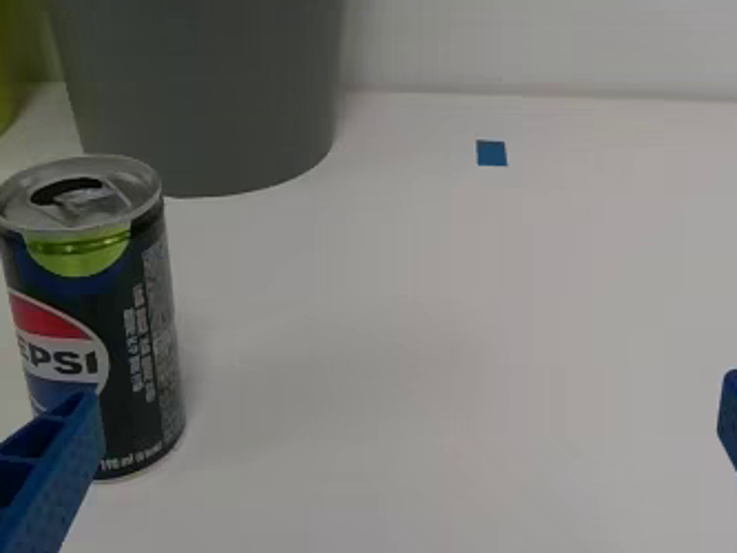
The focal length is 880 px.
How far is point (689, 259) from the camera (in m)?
0.449
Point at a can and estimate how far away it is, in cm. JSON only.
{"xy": [94, 315], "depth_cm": 27.1}
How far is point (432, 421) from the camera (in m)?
0.336
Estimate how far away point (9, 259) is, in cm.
26.6
